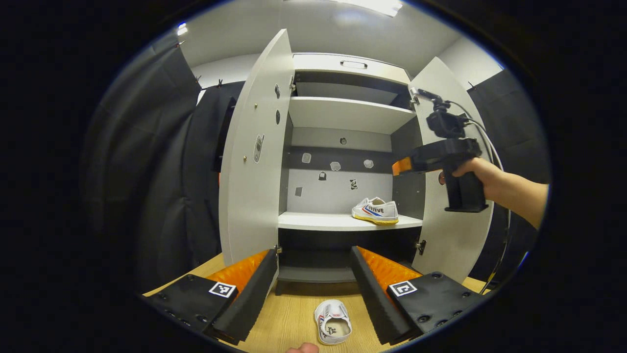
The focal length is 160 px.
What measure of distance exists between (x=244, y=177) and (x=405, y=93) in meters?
0.680

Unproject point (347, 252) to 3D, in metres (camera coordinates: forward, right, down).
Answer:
(0.590, 0.148, 0.358)

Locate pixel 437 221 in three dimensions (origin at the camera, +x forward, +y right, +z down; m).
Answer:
(0.327, 0.355, 0.139)

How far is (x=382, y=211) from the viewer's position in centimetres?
39.4

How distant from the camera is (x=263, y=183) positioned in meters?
0.287

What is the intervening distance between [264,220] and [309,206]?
387mm

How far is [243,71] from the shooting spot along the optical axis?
864 millimetres

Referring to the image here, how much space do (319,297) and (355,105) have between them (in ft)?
2.497

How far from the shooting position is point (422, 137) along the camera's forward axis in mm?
411

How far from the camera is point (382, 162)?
0.685 meters

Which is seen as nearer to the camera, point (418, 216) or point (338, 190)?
point (418, 216)

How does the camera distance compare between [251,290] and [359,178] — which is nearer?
[251,290]

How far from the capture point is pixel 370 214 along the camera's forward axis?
0.427 meters

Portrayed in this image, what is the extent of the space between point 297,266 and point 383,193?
51.9 cm

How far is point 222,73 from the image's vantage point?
846 millimetres

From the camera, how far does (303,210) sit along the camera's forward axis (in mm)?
670

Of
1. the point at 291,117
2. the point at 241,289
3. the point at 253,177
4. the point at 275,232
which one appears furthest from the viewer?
the point at 291,117

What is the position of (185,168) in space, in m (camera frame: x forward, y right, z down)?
(0.681, -0.734, -0.065)

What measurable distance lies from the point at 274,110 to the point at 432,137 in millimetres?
451

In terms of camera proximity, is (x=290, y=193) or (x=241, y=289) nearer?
(x=241, y=289)

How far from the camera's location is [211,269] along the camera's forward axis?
1.553ft

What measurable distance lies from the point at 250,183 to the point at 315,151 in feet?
1.584

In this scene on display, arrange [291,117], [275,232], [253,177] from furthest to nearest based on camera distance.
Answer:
[291,117], [275,232], [253,177]
